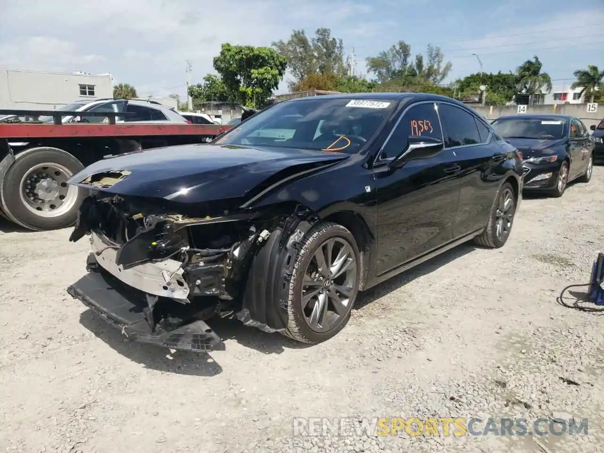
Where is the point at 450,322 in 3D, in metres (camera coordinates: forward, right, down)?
(3.77, 1.14, 0.74)

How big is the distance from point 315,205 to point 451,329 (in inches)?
58.2

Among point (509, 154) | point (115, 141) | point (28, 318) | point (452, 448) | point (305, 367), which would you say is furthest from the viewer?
point (115, 141)

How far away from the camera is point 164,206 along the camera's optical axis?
2807mm

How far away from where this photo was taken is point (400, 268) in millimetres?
4004

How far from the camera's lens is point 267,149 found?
147 inches

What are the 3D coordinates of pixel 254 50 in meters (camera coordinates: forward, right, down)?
(36.88, -3.55, -13.20)

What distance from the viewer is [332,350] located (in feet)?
10.8

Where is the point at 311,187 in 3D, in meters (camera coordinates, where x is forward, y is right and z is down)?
(3.10, 0.06, -0.25)

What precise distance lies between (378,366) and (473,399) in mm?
593

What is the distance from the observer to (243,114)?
18.7 ft

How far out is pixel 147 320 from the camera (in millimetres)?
2789

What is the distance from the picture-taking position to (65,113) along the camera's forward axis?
568 centimetres

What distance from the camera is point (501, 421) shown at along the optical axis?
2.59 meters

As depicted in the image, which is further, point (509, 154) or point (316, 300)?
point (509, 154)

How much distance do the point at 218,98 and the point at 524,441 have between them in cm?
5652

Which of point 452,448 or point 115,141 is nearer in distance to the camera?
point 452,448

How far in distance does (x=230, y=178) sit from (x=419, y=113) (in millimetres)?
2072

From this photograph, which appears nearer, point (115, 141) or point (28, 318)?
point (28, 318)

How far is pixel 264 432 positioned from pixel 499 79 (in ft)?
194

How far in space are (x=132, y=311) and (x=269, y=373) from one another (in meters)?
0.91

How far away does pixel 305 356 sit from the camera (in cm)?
321

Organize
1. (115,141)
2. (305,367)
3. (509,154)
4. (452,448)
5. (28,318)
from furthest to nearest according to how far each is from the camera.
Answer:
1. (115,141)
2. (509,154)
3. (28,318)
4. (305,367)
5. (452,448)
